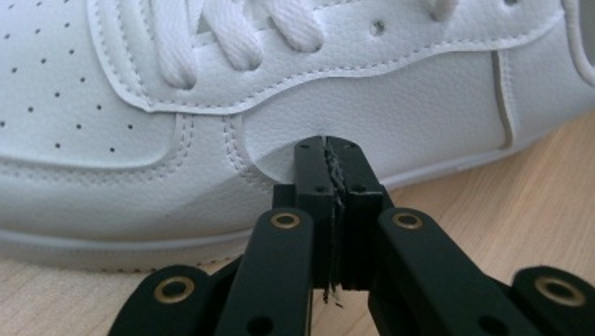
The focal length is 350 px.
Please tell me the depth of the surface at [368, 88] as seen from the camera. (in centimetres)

~11.8 centimetres

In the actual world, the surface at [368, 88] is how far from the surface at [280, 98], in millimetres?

~34 millimetres

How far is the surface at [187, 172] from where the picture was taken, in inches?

~4.6 inches

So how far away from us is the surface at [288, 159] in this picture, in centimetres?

~11.1 centimetres

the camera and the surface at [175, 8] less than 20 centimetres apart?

yes

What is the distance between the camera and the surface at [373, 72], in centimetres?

~11.6 centimetres

